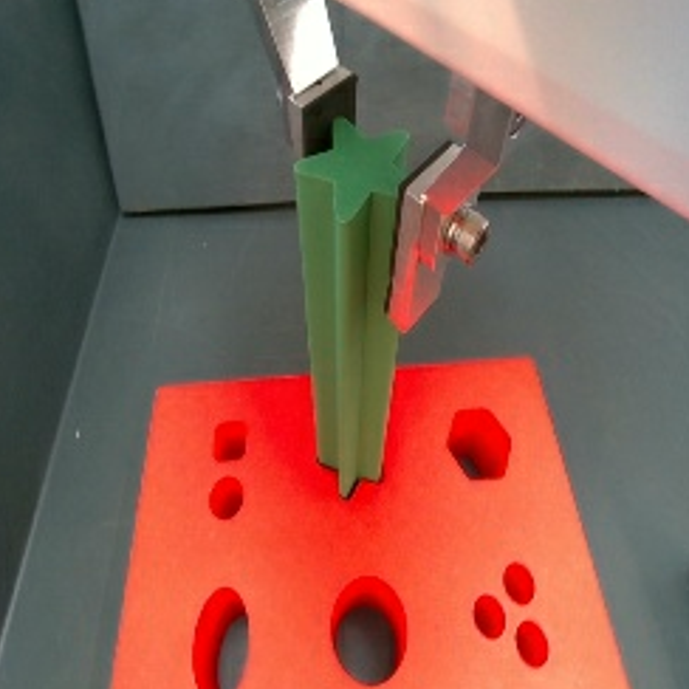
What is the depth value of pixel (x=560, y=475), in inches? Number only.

9

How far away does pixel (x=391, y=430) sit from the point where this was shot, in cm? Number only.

24

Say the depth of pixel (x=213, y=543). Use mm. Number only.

222

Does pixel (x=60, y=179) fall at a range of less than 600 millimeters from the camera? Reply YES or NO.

YES

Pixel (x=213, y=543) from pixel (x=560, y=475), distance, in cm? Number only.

18

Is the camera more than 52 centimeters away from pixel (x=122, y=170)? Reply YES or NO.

NO

